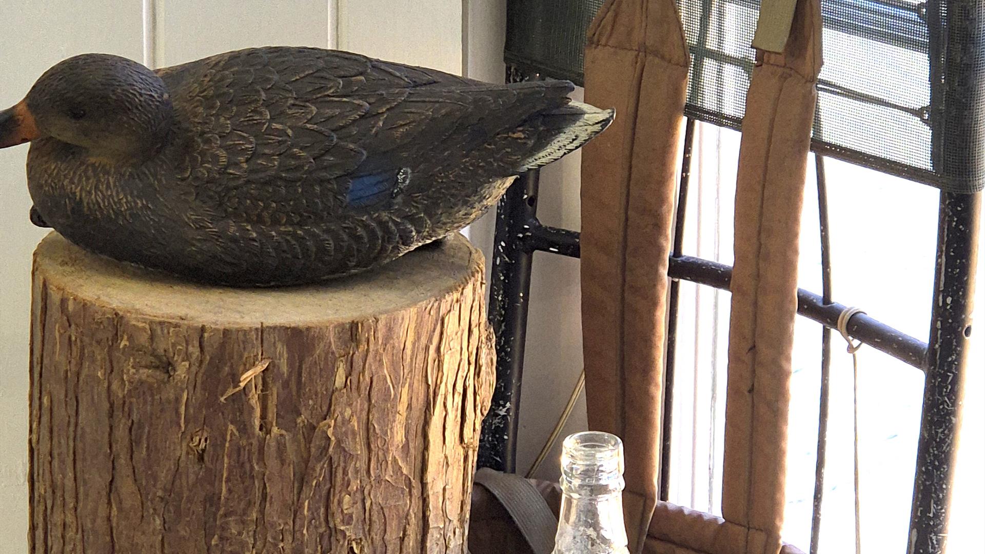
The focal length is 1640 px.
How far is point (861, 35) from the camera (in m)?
1.051
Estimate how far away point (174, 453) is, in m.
0.913
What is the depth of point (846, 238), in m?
1.286
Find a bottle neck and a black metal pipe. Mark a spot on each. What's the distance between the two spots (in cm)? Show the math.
Bottle neck: pixel (591, 523), depth ≈ 81.1 cm
Black metal pipe: pixel (804, 299), depth ≈ 116.1 cm
Difference in the image plane ≈ 20.2 cm
Depth difference = 116.1 - 81.1 = 35.0 cm
Distance = √(difference in the image plane² + depth difference²) = √(20.2² + 35.0²) = 40.4 cm
